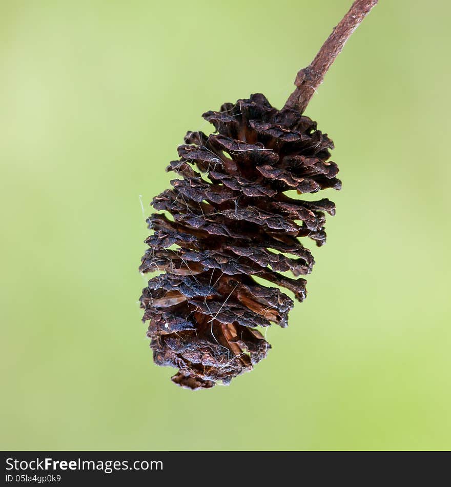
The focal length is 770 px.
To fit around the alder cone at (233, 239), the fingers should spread 0.4 inches.
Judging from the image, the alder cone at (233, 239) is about 0.7 inches long.
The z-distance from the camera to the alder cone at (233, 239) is 1.8 inches.
